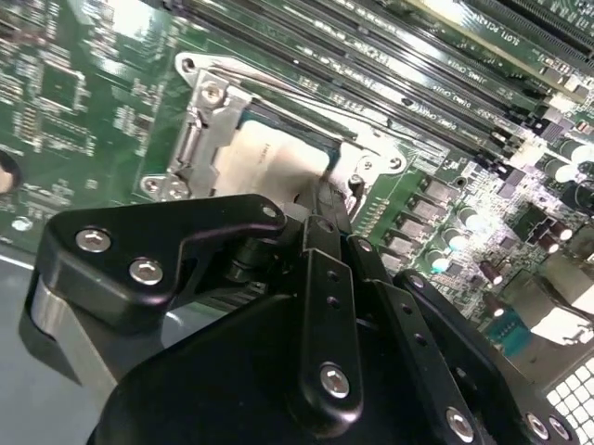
Which is closest to the camera between the cpu located at (270, 158) and the spot at (471, 239)?
(A) the cpu located at (270, 158)
(B) the spot at (471, 239)
Answer: (A)
From this vantage point, how far off is the spot at (469, 298)?
(A) 0.200 metres
(B) 0.425 metres
Answer: (A)
which is nearer, the spot at (94, 315) or the spot at (69, 31)
(A) the spot at (94, 315)
(B) the spot at (69, 31)
Answer: (A)
whats closer to the camera the spot at (318, 299) or the spot at (454, 335)
(A) the spot at (318, 299)
(B) the spot at (454, 335)
Answer: (A)
Distance between the cpu located at (270, 158) and the spot at (94, 315) please
(A) 0.465 metres
(B) 0.047 metres
(C) 0.216 metres
(D) 0.100 metres
Answer: (D)
Please determine how far apart the spot at (318, 299) and the spot at (454, 335) are.
(A) 0.076 metres
(B) 0.046 metres
Answer: (B)
